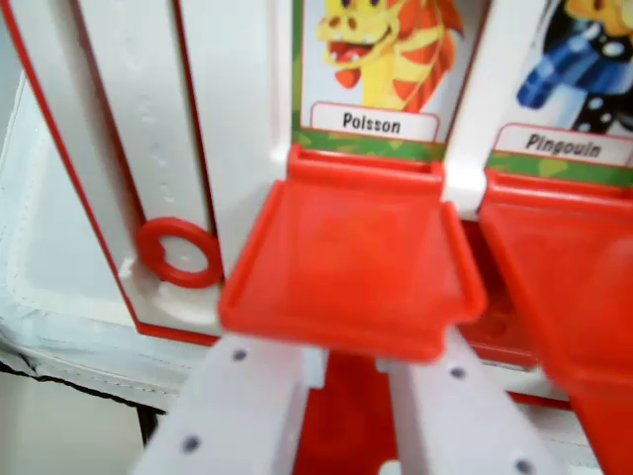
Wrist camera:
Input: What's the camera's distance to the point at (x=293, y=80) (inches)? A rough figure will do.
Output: about 2 in
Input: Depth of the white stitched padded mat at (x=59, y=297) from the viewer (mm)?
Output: about 109 mm
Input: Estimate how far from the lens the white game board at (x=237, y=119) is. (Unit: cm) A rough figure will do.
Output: about 5 cm
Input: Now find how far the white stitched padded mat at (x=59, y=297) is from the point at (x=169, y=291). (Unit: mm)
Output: about 50 mm
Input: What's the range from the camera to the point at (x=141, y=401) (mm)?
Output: about 105 mm
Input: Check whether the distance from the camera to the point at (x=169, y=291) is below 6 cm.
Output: no
